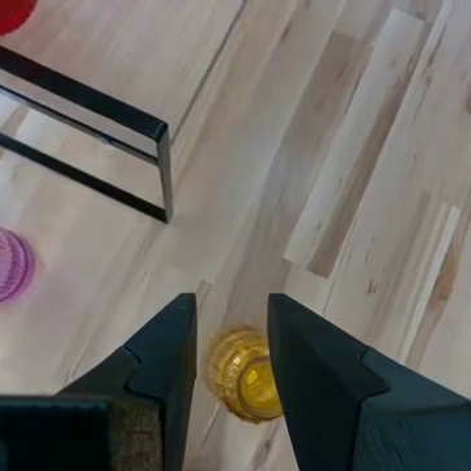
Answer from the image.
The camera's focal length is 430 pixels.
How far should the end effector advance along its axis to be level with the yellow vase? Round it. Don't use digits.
twelve centimetres
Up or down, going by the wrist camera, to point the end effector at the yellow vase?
down
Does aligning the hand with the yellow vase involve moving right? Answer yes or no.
yes
